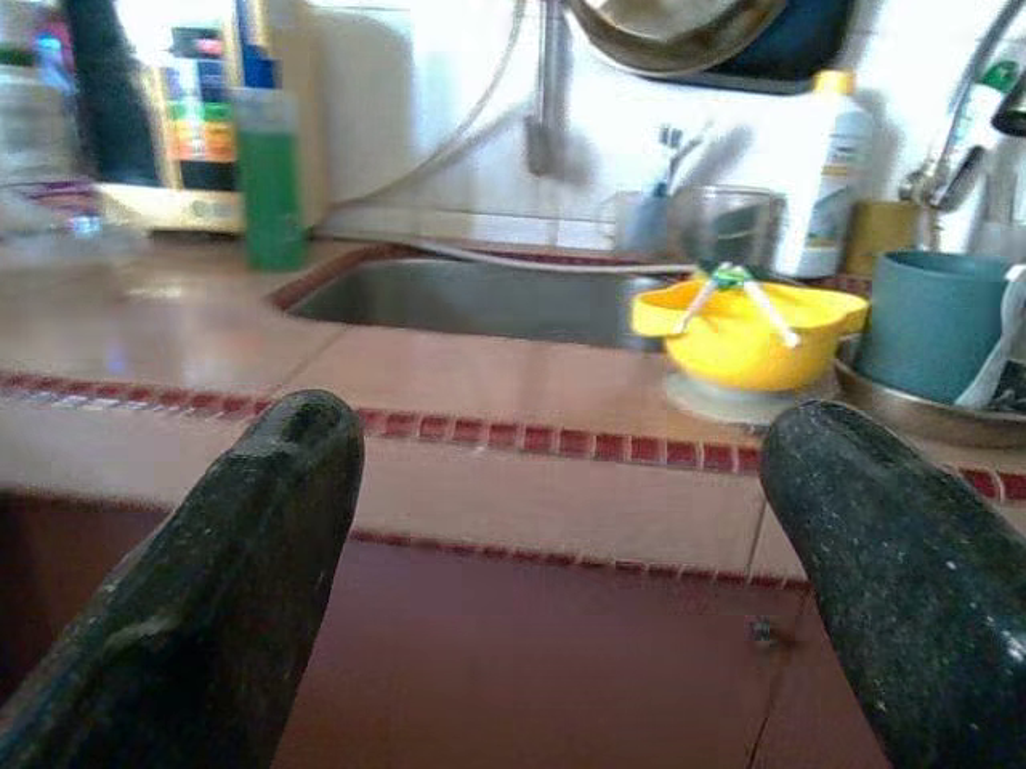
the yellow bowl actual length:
5in
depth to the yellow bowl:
14in
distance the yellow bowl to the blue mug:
4in
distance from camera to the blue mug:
14in
